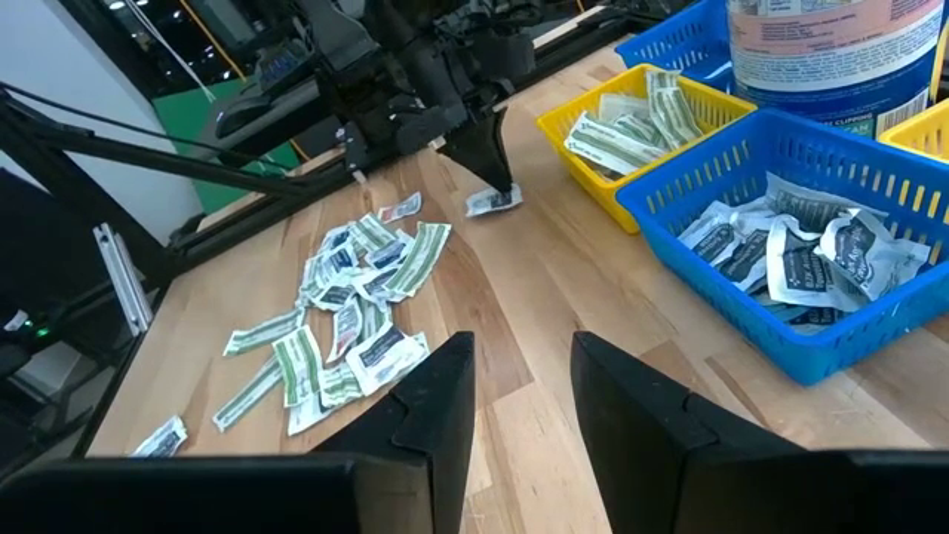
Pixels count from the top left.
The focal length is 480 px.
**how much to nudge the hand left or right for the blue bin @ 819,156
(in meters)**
right by 0.18 m

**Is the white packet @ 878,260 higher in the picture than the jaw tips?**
yes

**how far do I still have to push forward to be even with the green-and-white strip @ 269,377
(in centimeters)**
roughly 25 cm

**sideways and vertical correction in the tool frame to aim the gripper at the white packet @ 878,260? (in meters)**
right by 0.18 m, then down by 0.02 m

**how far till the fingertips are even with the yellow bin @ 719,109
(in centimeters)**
roughly 26 cm

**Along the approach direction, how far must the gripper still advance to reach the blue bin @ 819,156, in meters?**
roughly 0.18 m

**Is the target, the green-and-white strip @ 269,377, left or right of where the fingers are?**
left

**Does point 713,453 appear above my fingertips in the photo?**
no

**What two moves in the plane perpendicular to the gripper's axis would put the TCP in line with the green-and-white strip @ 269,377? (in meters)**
left by 0.19 m, then down by 0.17 m

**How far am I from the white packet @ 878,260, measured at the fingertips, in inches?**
roughly 9 in

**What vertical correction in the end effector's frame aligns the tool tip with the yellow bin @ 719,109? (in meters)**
up by 0.04 m

